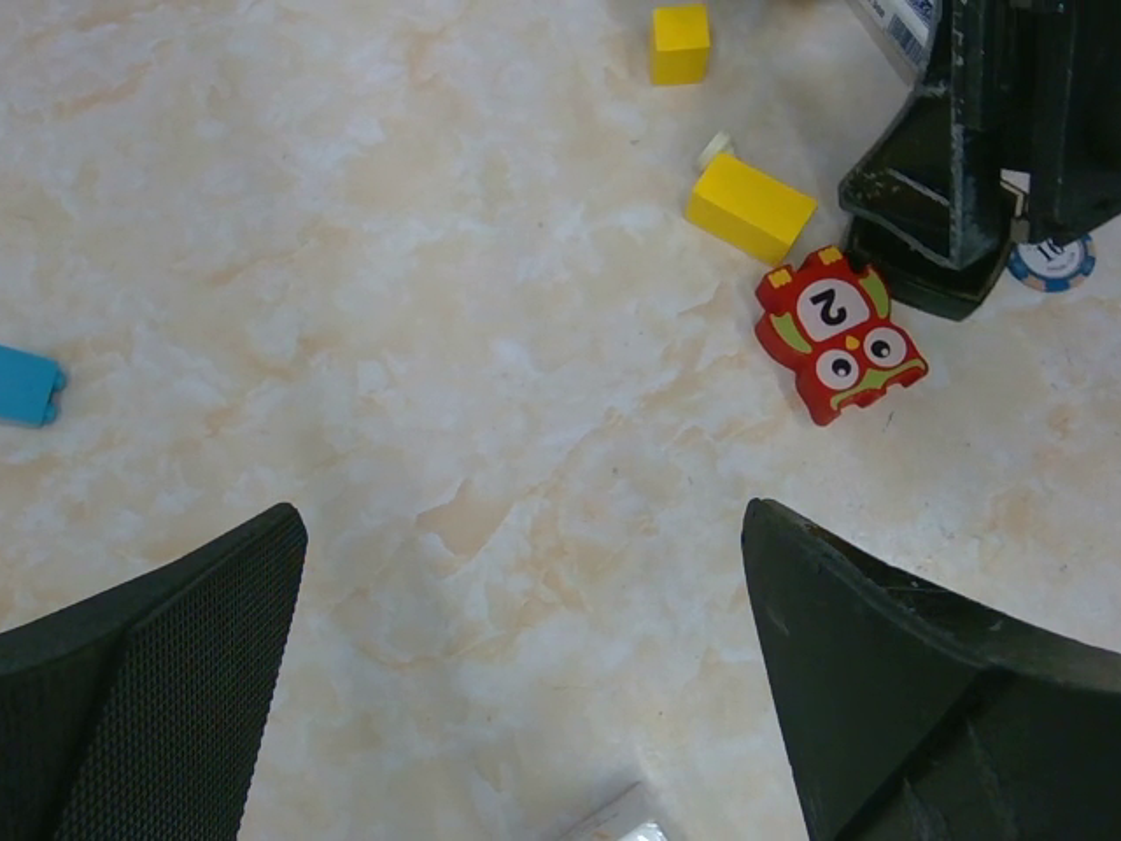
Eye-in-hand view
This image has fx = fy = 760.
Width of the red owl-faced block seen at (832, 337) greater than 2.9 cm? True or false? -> True.
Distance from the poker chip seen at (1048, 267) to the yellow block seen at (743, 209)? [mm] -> Roughly 144 mm in a straight line.
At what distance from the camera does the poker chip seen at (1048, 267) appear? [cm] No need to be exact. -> That's 34 cm.
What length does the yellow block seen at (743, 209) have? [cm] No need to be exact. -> Probably 5 cm.
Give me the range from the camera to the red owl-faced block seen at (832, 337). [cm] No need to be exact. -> The camera is 32 cm from the red owl-faced block seen at (832, 337).
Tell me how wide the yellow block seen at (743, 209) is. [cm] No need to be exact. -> Just about 3 cm.
